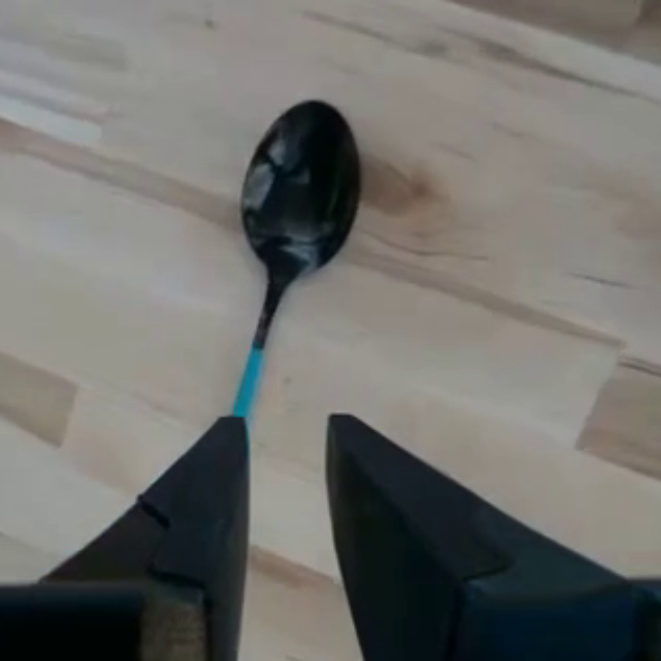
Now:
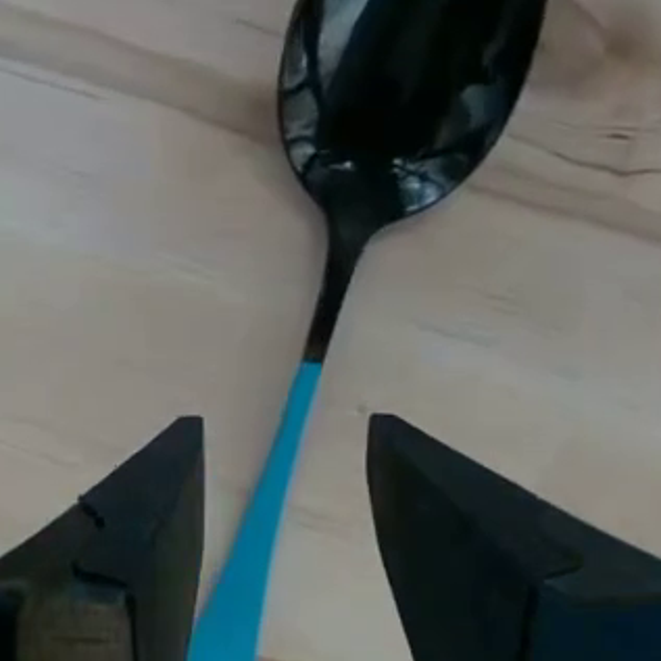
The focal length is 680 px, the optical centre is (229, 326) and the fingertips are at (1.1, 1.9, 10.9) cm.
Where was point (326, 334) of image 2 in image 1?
[265, 333]
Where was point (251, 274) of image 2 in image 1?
[226, 299]
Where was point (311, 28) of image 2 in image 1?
[259, 175]
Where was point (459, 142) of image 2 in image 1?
[326, 234]
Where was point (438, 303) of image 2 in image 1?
[327, 319]
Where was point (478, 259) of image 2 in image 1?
[347, 296]
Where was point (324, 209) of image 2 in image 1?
[267, 267]
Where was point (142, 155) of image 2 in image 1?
[171, 234]
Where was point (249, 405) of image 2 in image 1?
[221, 372]
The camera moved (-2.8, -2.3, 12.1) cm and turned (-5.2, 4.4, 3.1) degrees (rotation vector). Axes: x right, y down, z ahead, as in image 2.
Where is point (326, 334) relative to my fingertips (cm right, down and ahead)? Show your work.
Match in image 1: (265, 333)
Lens distortion: small
Corrected for the turn = (265, 333) rotated by (5.2, -4.4, -3.1) degrees = (211, 271)
Parallax in x = 211 − 326 = -115 px
Pixels from centre = 211 − 229 = -18 px
Depth = (focal length × move right − pixels from centre × move ahead) / parallax = (680 × (-2.8) − (-18) × 12.1) / (-115) = (-1904 − (-217.8)) / (-115) = -1686.2 / (-115) = 14.7 cm
Right of the camera = (x − centre x) × depth / focal length = (326 − 229) × 14.7 / 680 = 2.1 cm
Down from the camera = (y − centre y) × depth / focal length = (334 − 326) × 14.7 / 680 = 0.2 cm
From the fingertips = (right, down, depth) − fingertips = (2.1, 0.2, 14.7) − (1.1, 1.9, 10.9) = (1.0, -1.7, 3.8) cm
Would closing now pinch that exact spot? no
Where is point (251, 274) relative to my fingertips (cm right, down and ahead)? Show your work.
Match in image 1: (226, 299)
Lens distortion: small
Corrected for the turn = (226, 299) rotated by (5.2, -4.4, -3.1) degrees = (170, 238)
Parallax in x = 170 − 251 = -81 px
Pixels from centre = 170 − 229 = -59 px
Depth = (focal length × move right − pixels from centre × move ahead) / parallax = (680 × (-2.8) − (-59) × 12.1) / (-81) = (-1904 − (-713.9)) / (-81) = -1190.1 / (-81) = 14.7 cm
Right of the camera = (x − centre x) × depth / focal length = (251 − 229) × 14.7 / 680 = 0.5 cm
Down from the camera = (y − centre y) × depth / focal length = (274 − 326) × 14.7 / 680 = -1.1 cm
From the fingertips = (right, down, depth) − fingertips = (0.5, -1.1, 14.7) − (1.1, 1.9, 10.9) = (-0.6, -3.0, 3.8) cm
Would closing now pinch that exact spot? no
